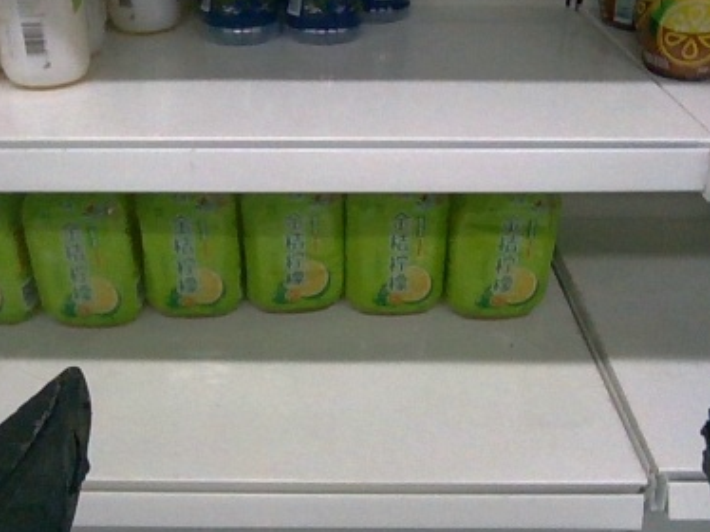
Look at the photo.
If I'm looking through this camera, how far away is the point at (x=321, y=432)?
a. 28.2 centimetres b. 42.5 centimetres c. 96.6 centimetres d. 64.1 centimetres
d. 64.1 centimetres
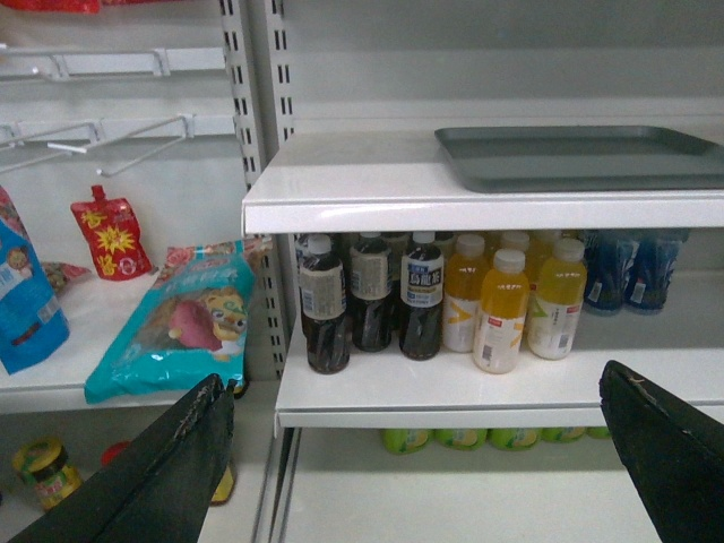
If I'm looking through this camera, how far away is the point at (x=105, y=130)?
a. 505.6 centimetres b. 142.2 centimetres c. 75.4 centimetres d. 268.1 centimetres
c. 75.4 centimetres
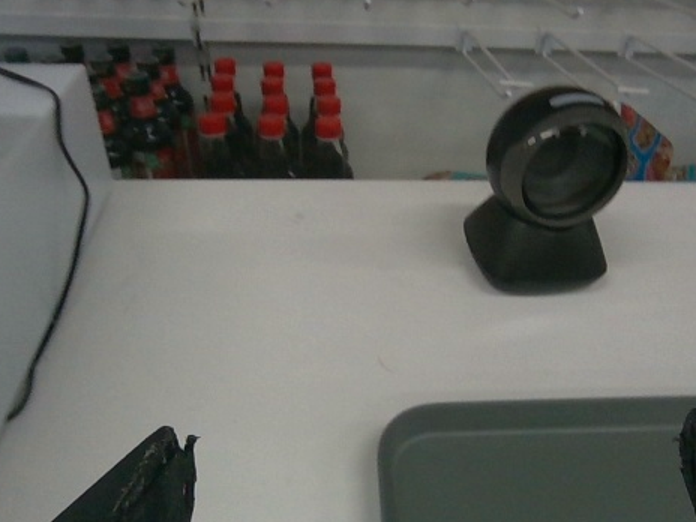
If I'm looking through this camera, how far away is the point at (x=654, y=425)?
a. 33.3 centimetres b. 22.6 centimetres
a. 33.3 centimetres
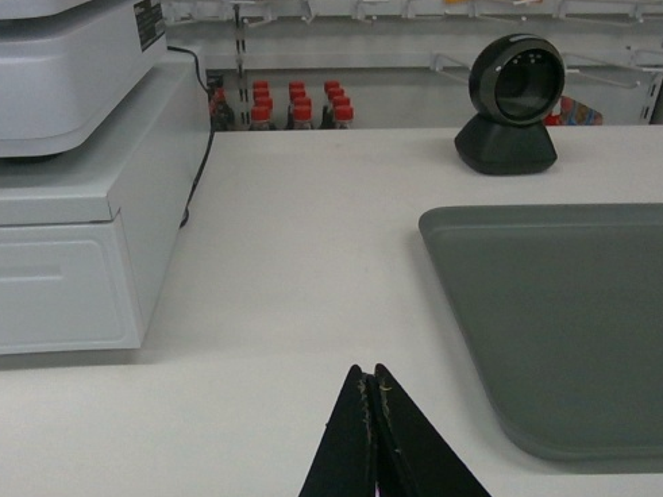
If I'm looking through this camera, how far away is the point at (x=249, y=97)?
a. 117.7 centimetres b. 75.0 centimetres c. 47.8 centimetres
a. 117.7 centimetres
